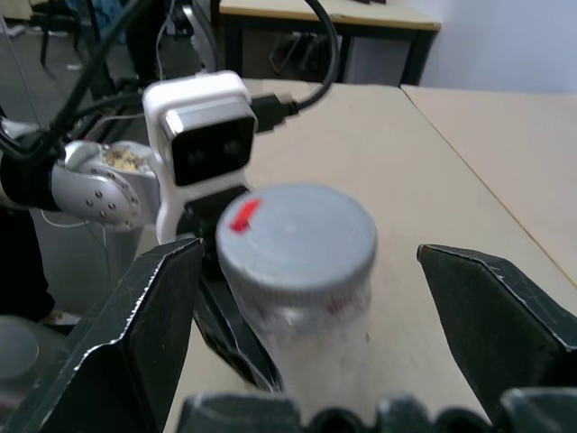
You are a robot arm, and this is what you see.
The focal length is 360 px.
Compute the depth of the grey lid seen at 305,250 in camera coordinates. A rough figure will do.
10 centimetres
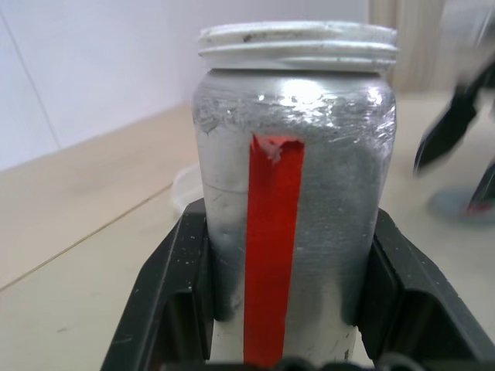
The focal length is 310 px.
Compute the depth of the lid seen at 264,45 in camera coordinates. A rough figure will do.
5 centimetres
